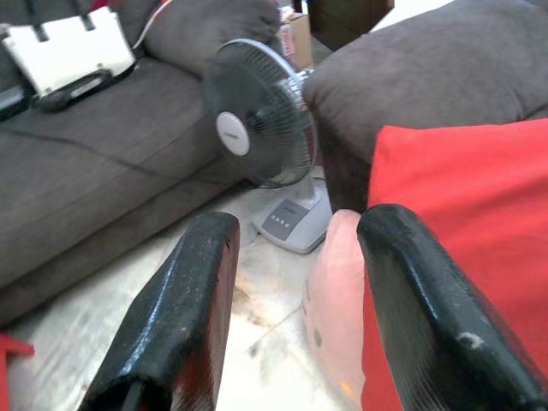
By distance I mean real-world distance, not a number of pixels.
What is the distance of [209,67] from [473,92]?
1.713ft

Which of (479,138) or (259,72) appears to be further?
(259,72)

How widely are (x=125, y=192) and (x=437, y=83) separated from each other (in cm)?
72.0

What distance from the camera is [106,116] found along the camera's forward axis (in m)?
0.843

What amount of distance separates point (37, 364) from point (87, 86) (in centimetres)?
71.2

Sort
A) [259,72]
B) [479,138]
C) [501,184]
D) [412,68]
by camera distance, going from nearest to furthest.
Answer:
[501,184]
[479,138]
[412,68]
[259,72]

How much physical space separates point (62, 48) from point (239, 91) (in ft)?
1.935

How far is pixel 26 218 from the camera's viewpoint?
30.60 inches

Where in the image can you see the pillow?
(462, 231)

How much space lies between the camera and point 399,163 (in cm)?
43.4

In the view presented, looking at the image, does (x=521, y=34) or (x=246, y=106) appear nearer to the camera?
(x=521, y=34)

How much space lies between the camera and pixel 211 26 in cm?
87.8

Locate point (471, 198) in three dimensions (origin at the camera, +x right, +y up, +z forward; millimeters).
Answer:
(191, 6, 344)

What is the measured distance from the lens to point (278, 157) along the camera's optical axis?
2.448 feet

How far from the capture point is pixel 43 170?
789 mm

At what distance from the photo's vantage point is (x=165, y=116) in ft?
2.823

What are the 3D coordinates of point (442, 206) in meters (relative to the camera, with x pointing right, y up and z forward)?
(0.170, -0.003, 0.363)

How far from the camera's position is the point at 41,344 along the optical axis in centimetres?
90.5
